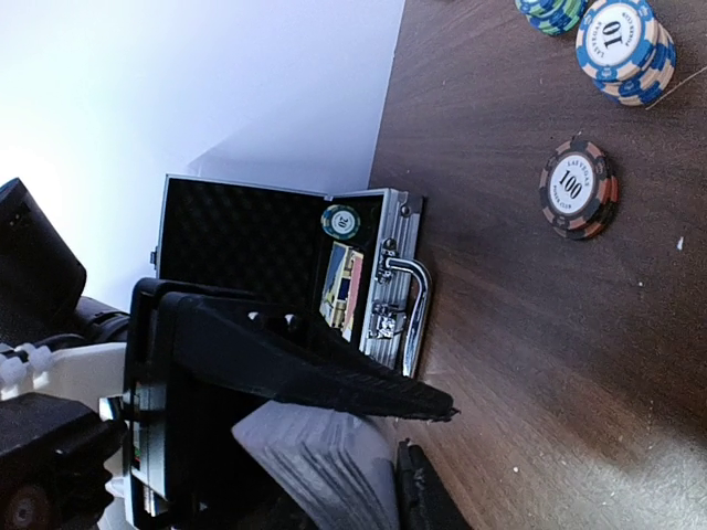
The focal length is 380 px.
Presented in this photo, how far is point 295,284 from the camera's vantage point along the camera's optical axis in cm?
47.9

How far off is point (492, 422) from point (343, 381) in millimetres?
127

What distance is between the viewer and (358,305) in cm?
29.3

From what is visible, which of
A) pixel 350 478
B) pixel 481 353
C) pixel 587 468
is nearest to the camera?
pixel 350 478

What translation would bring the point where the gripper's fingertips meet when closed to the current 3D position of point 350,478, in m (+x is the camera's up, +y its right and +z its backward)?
(0.010, -0.003, 0.024)

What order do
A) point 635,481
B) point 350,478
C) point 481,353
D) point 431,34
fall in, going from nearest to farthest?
1. point 350,478
2. point 635,481
3. point 481,353
4. point 431,34

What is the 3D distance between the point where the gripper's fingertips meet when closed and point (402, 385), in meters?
0.024

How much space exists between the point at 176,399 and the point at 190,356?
17mm

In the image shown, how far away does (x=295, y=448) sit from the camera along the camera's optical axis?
0.073m

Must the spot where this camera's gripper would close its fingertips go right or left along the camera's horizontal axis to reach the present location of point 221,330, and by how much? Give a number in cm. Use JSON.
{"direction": "left", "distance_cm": 3.9}

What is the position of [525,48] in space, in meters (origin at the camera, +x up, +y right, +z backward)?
(0.124, 0.096, -0.179)

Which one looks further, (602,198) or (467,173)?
(467,173)

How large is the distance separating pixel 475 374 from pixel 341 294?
0.700 feet

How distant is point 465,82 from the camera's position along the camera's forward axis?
0.242 metres

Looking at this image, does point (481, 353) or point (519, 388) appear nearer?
point (519, 388)

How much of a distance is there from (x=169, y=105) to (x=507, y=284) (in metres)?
0.442

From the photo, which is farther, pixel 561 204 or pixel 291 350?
pixel 561 204

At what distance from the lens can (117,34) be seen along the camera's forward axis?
1.173 ft

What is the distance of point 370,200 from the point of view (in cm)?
34.0

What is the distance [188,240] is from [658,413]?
458mm

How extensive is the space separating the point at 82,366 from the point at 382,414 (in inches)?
4.63

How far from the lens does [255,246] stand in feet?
1.495

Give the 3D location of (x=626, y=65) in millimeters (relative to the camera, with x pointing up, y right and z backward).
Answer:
(69, 94, -96)

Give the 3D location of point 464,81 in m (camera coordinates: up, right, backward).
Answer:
(0.132, 0.077, -0.244)

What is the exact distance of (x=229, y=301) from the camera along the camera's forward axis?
0.357 ft

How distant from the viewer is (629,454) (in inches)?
3.88

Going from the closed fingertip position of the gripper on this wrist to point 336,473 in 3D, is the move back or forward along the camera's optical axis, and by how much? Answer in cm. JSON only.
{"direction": "back", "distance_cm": 2.3}
